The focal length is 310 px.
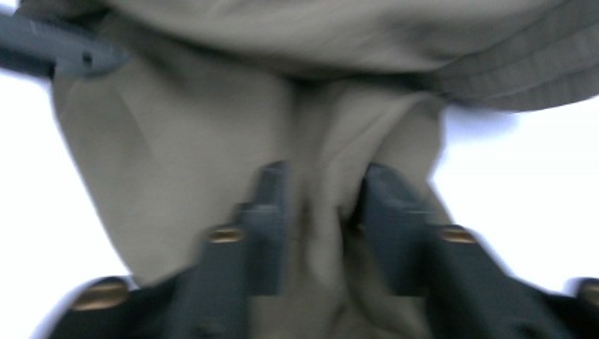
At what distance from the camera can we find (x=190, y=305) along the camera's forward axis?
5.0 cm

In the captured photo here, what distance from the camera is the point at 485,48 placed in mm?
98

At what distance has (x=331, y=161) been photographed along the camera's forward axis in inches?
4.11

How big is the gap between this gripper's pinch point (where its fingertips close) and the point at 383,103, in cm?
3.9

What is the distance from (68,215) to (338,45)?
0.433 ft

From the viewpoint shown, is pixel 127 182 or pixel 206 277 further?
pixel 127 182

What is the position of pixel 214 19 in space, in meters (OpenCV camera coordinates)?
(-0.031, -0.055, 0.112)

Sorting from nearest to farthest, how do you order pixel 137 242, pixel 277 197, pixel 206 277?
pixel 206 277 < pixel 277 197 < pixel 137 242

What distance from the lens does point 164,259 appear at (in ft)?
0.358

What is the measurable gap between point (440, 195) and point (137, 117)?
0.443 feet

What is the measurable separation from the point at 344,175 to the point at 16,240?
0.139 meters

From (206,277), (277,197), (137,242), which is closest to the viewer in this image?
(206,277)

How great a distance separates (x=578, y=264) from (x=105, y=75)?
0.229m

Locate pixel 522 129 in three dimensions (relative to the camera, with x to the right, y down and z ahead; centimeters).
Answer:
(10.9, -1.9, 14.8)

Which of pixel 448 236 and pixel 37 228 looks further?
pixel 37 228

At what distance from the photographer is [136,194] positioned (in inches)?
4.72

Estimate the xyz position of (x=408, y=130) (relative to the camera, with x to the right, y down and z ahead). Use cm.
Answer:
(4.6, -1.6, 12.8)

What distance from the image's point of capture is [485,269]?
0.187 ft

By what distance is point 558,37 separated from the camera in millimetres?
85

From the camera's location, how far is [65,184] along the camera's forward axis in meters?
0.135

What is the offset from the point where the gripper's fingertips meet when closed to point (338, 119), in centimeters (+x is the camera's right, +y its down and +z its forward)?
(0.6, -2.5, 0.3)

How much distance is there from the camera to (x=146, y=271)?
10.8cm

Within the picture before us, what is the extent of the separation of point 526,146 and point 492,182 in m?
0.027

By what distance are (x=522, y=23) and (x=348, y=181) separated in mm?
67

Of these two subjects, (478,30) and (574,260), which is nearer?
(478,30)

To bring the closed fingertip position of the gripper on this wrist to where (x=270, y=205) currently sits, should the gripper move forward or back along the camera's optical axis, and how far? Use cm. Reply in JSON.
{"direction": "back", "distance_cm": 3.5}

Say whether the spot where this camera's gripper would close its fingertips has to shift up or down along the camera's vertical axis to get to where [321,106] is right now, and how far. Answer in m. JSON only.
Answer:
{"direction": "up", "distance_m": 0.033}
